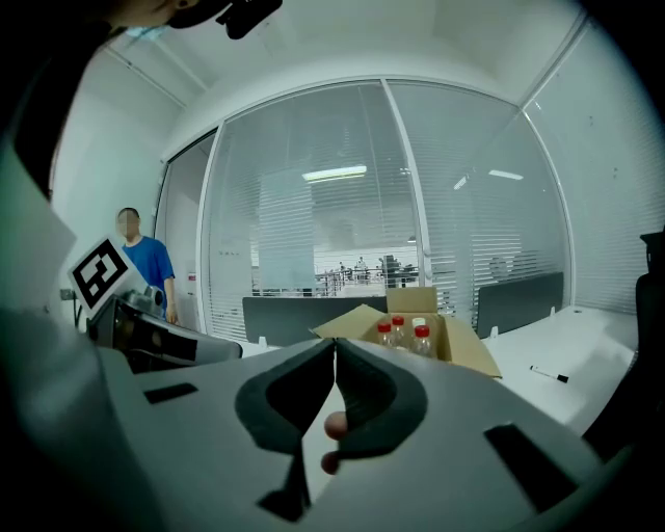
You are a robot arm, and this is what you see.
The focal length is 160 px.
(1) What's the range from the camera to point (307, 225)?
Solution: roughly 75.1 cm
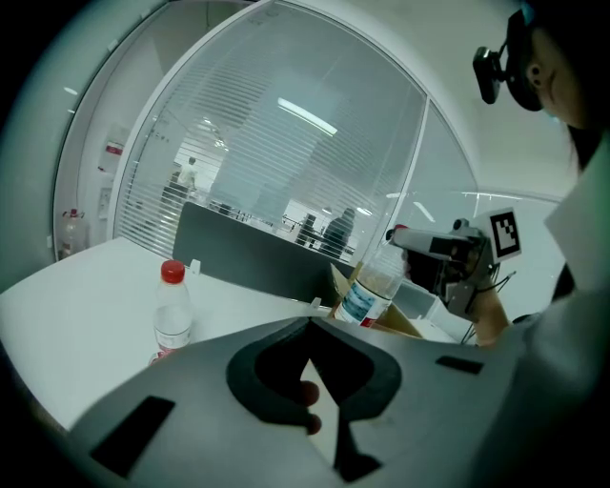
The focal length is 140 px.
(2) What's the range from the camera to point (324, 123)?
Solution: roughly 51.9 cm
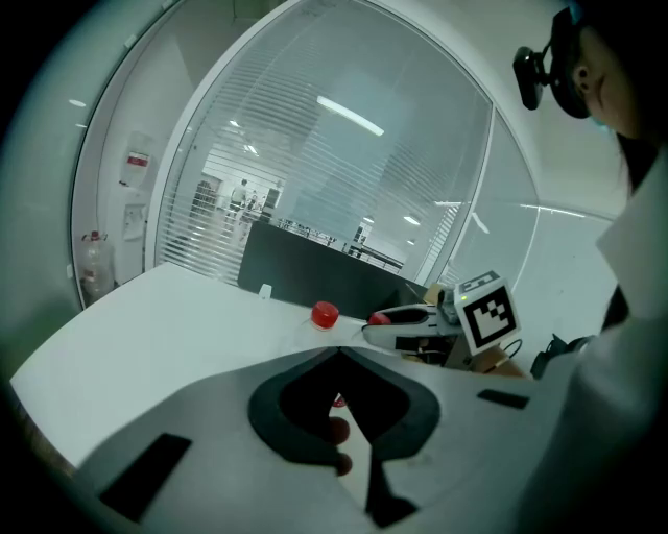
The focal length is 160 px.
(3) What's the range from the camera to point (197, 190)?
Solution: roughly 41.1 cm
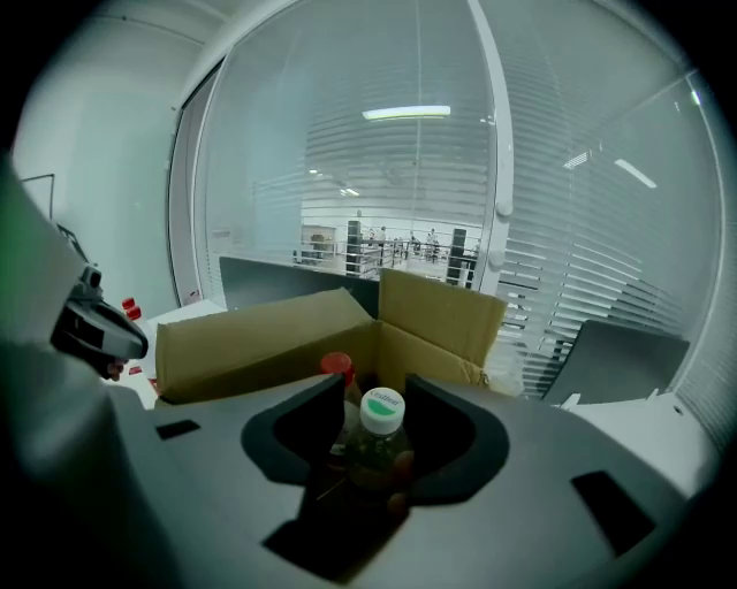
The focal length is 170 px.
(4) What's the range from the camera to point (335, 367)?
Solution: roughly 15.1 cm
